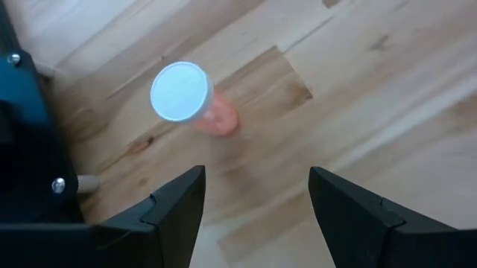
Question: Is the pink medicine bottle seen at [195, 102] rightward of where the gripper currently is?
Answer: no

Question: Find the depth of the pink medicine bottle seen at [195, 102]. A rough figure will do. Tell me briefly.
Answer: Roughly 0.10 metres.

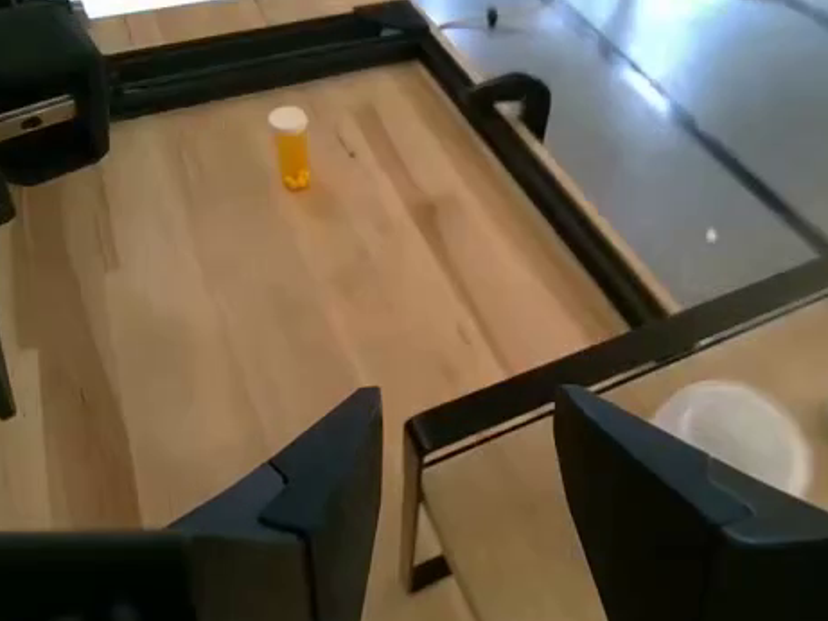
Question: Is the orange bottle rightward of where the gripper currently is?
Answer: no

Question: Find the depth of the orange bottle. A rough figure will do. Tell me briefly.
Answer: Roughly 0.43 metres.

